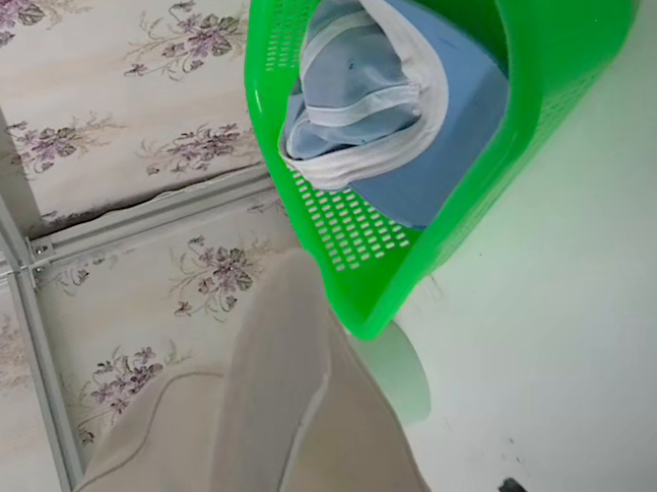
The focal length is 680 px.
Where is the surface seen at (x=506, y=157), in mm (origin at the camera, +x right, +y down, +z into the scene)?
(78, -39, 339)

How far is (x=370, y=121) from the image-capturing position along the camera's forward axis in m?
0.56

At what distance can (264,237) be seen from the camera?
1.01 meters

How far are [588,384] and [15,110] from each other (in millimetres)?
559

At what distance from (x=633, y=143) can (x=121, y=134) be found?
1.869ft

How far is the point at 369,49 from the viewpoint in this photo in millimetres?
525

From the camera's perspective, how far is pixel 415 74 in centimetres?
52.1

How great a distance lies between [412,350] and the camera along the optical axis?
738 mm

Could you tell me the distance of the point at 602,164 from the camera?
42.6 cm

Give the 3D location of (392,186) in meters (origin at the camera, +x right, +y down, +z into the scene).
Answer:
(0.044, -0.044, 0.545)

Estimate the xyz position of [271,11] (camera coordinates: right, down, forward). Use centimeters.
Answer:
(-5.1, -18.4, 56.4)

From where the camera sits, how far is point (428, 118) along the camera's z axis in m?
0.54

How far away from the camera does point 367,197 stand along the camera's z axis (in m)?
0.55

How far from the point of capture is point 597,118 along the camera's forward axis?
41.5 cm
